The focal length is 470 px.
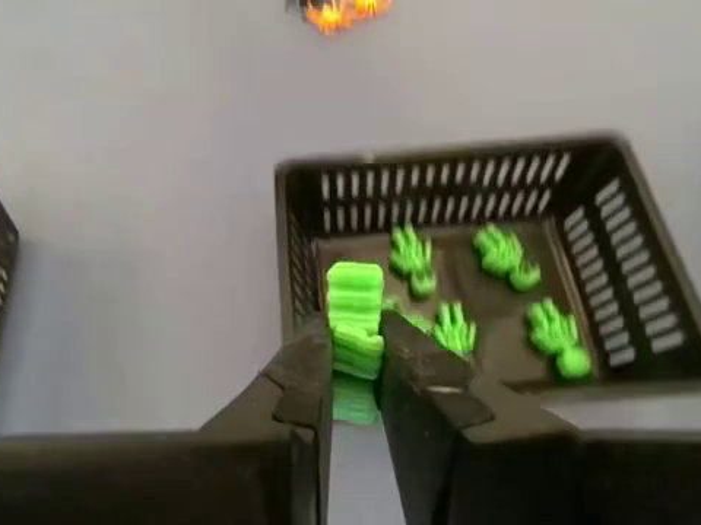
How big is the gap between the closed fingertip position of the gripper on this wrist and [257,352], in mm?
128

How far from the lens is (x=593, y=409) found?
22.2 centimetres

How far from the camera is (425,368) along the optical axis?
0.256 ft

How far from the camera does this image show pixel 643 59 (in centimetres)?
31.3

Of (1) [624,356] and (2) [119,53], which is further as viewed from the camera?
(2) [119,53]

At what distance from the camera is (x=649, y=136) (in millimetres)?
288

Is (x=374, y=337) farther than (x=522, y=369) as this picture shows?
No

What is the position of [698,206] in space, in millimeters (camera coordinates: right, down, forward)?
(184, -30, 269)

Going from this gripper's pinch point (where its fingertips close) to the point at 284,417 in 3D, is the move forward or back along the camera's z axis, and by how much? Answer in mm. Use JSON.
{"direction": "back", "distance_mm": 49}

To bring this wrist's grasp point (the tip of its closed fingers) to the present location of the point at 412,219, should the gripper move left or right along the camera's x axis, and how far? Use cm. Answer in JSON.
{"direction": "right", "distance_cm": 3.1}

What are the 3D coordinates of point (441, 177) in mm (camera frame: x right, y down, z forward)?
(42, -40, 225)

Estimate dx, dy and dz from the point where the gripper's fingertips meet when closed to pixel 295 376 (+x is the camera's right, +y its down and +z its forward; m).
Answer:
(-0.008, 0.000, -0.037)

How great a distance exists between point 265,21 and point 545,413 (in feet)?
1.07

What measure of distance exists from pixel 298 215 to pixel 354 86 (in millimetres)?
119

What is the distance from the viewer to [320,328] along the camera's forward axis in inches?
3.75

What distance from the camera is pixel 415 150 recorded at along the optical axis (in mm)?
214

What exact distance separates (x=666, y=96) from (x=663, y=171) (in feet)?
0.19

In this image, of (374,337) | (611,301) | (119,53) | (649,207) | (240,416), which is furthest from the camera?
(119,53)

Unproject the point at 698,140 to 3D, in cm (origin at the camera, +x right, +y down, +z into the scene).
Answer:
(19.7, -7.0, 28.8)

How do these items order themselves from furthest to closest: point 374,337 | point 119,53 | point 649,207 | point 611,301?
point 119,53 > point 611,301 > point 649,207 > point 374,337

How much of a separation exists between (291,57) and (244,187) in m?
0.10

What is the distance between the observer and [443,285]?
0.24 meters

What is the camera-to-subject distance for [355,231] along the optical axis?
24.8 centimetres

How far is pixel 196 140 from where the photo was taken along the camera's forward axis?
278 millimetres

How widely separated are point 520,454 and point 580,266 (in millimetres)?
215

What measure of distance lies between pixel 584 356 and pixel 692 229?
0.342 feet

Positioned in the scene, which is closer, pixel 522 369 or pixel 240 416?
pixel 240 416
